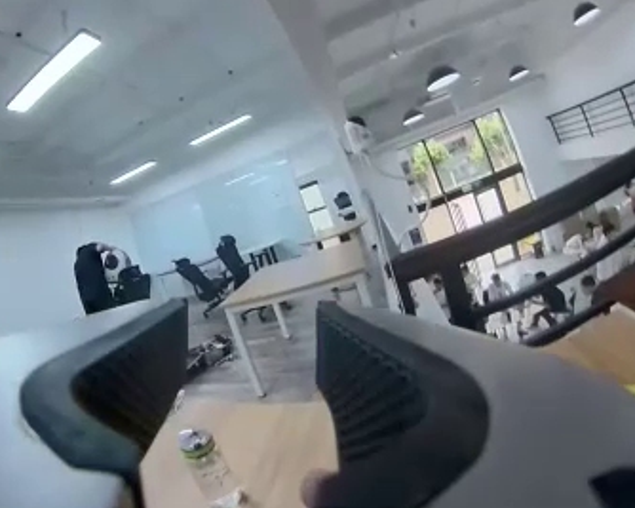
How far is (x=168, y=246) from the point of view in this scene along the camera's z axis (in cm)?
559.9

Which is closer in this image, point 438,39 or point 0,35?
point 0,35

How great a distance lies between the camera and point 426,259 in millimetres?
839

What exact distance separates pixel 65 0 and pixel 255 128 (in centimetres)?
404.8

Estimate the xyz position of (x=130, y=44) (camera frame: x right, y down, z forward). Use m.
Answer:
(-2.131, -2.332, 2.236)

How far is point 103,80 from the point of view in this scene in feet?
8.51

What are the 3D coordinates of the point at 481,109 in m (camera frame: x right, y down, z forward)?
(3.864, -2.959, 5.704)

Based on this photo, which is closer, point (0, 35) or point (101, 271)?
point (0, 35)

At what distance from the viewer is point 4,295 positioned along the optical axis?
10.875ft

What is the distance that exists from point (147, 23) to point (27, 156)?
12.296ft

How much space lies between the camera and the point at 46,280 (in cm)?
411.9

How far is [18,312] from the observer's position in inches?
138.95

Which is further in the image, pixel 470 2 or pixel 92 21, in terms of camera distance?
pixel 470 2

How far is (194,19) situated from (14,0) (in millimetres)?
1965

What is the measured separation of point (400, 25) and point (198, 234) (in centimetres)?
531.7

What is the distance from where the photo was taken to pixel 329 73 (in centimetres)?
205.6

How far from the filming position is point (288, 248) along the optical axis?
5.38 meters

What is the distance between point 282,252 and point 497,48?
255.09 inches

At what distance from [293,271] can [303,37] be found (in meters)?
1.72

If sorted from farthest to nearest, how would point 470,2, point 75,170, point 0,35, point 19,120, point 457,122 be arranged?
point 457,122 → point 75,170 → point 470,2 → point 19,120 → point 0,35

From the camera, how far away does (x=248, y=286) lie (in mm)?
2321

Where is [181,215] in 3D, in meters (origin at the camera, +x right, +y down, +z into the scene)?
(-2.805, -0.693, 5.521)

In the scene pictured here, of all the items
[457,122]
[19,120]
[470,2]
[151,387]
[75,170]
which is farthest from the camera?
[457,122]
